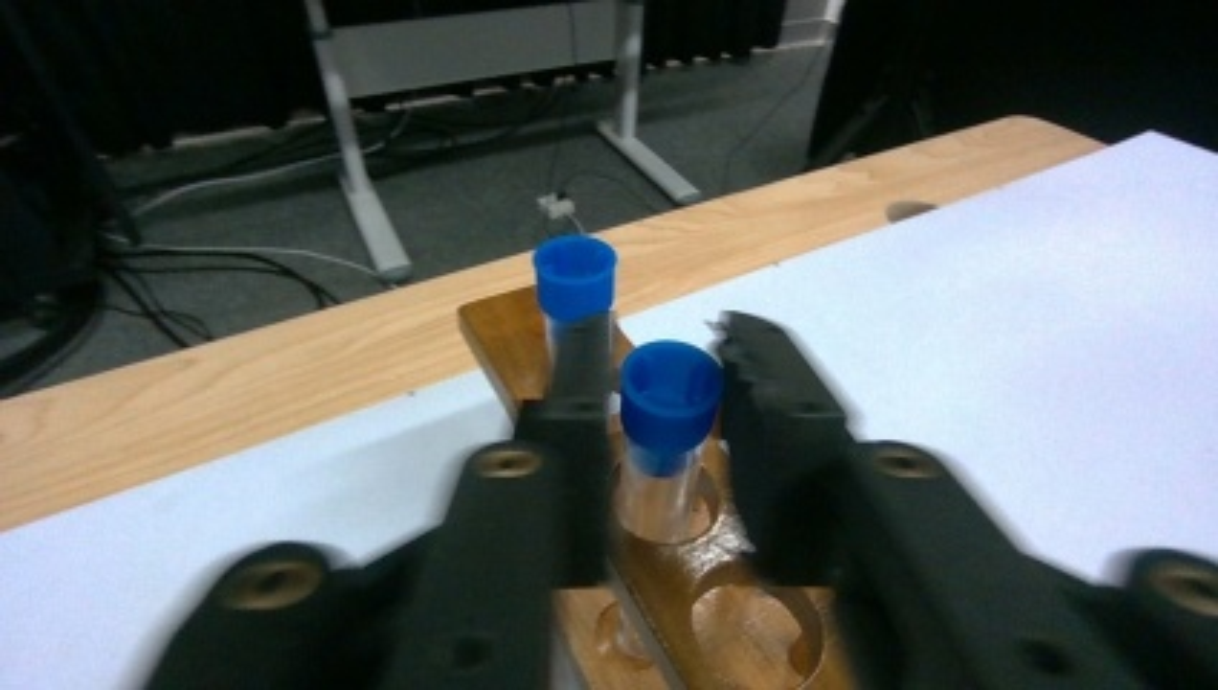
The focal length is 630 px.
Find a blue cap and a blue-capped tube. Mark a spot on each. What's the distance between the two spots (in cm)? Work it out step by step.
Blue cap: at (573, 260), depth ≈ 11.4 cm
Blue-capped tube: at (670, 372), depth ≈ 9.3 cm
Gap in the image plane ≈ 2.5 cm
Depth gap = 11.4 - 9.3 = 2.1 cm
Total distance = √(gap in the image plane² + depth gap²) = √(2.5² + 2.1²) = 3.3 cm
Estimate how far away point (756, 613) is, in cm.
9.8
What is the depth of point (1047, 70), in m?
1.08
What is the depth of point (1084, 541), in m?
0.22
